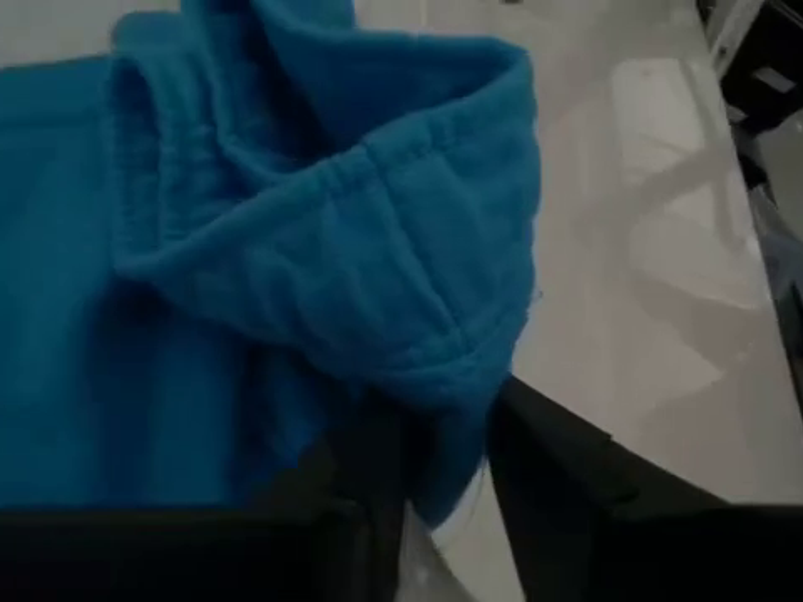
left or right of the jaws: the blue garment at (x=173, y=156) left
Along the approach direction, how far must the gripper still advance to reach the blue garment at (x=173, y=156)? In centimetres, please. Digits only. 2.8
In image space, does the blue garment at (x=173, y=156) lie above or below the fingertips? above
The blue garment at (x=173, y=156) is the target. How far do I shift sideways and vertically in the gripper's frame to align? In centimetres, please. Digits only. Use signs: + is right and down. (-6.3, -4.6)
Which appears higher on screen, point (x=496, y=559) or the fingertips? the fingertips
